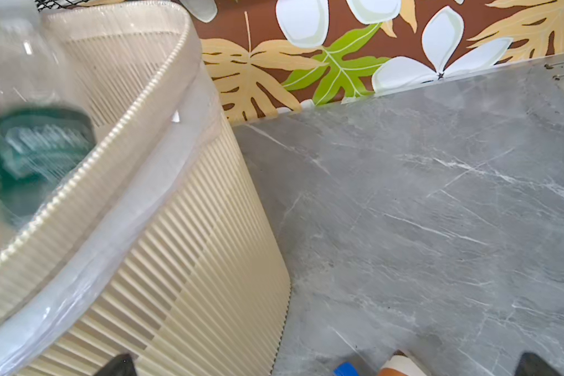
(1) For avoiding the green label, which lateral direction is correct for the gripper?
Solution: right
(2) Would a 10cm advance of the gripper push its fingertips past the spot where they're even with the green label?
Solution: no
